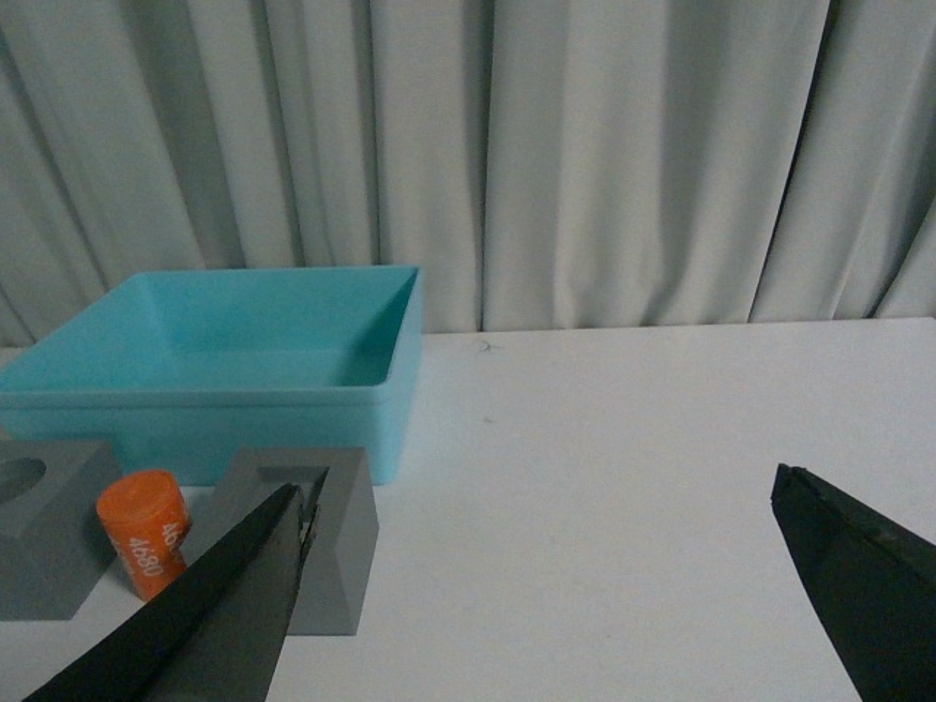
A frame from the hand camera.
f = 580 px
1. How far should the hand move laterally to line up with the orange cylinder at (141, 511), in cm?
21.0 left
2. distance camera the gray cube at (56, 552)
In cm, please. Number only.
37.2
3. Which direction, left or right, aligns the end effector with the gray cube at (56, 552)?
left
4. Along the approach direction, how far must the gripper still advance to reach the orange cylinder at (141, 511), in cm? Number only.
18.3
